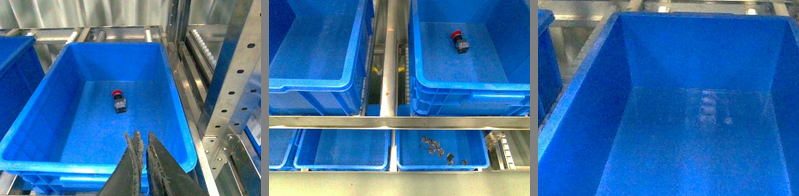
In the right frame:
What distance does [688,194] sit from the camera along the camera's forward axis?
0.51 metres

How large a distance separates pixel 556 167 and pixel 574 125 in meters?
0.07

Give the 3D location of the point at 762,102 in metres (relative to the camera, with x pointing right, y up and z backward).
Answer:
(0.202, -0.009, -0.713)

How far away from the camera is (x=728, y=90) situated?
0.75 metres

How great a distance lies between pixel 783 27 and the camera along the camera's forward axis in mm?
663

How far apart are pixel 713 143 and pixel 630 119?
0.18 metres

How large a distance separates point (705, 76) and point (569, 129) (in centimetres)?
38.6

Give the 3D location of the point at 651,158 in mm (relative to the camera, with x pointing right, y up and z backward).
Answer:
(-29, -107, -587)

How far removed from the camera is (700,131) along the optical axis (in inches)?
25.32

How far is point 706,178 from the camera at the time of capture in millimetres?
541

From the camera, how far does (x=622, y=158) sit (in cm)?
59.0

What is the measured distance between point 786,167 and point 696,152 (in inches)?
6.22

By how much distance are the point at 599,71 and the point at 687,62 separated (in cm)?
22.9

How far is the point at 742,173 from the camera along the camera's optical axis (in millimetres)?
548

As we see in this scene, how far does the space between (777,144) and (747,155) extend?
6.5 cm

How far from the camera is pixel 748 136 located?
24.61 inches

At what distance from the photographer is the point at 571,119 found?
0.43m

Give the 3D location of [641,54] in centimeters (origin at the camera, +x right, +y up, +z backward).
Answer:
(-5.8, 9.1, -73.3)
